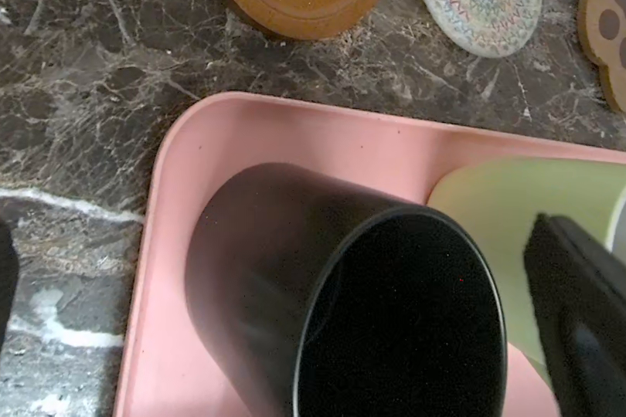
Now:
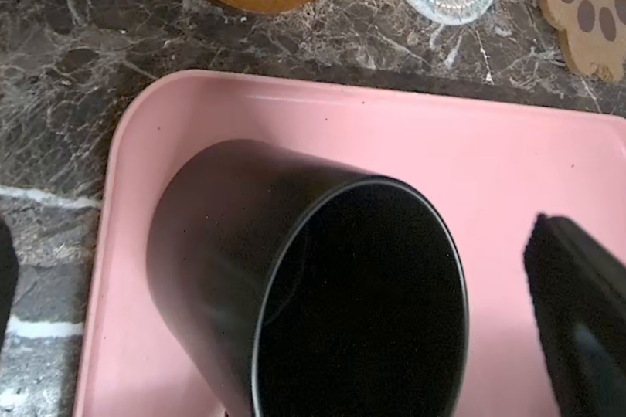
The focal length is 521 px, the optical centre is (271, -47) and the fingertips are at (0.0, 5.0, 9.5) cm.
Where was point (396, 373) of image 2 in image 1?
[431, 402]
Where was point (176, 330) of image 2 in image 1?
[212, 348]
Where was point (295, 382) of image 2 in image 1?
[332, 404]
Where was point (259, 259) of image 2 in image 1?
[300, 280]
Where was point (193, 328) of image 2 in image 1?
[229, 346]
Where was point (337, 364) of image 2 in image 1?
[370, 391]
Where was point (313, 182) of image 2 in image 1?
[350, 208]
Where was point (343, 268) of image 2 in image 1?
[377, 295]
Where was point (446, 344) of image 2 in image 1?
[483, 374]
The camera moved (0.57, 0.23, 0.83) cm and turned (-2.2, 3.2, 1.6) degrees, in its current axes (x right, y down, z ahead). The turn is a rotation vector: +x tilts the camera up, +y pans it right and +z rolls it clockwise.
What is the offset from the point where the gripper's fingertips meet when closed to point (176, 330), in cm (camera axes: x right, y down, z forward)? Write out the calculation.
Match in image 1: (212, 348)
Lens distortion: small
Without the rotation = (212, 348) rotated by (2.2, -3.2, -1.6) degrees = (195, 322)
Shift in x = 195 − 176 = 19 px
Pixels from centre = 195 − 271 = -76 px
Depth = (focal length × move right − pixels from centre × move ahead) / shift = (521 × 0.57 − (-76) × 0.83) / 19 = (296.97 − (-63.08)) / 19 = 360.05 / 19 = 18.9 cm
Right of the camera ≈ -3.5 cm
Down from the camera ≈ 12.9 cm
From the fingertips = (right, down, depth) − fingertips = (-3.5, 12.9, 18.9) − (0.0, 5.0, 9.5) = (-3.5, 7.9, 9.4) cm
Between the fingers? no
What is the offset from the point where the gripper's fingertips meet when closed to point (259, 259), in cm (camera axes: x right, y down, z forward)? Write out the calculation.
Match in image 1: (300, 280)
Lens distortion: small
Without the rotation = (300, 280) rotated by (2.2, -3.2, -1.6) degrees = (279, 252)
Shift in x = 279 − 259 = 20 px
Pixels from centre = 279 − 271 = 8 px
Depth = (focal length × move right − pixels from centre × move ahead) / shift = (521 × 0.57 − 8 × 0.83) / 20 = (296.97 − 6.64) / 20 = 290.33 / 20 = 14.5 cm
Right of the camera ≈ -0.3 cm
Down from the camera ≈ 8.0 cm
From the fingertips = (right, down, depth) − fingertips = (-0.3, 8.0, 14.5) − (0.0, 5.0, 9.5) = (-0.3, 3.0, 5.0) cm
Between the fingers? no
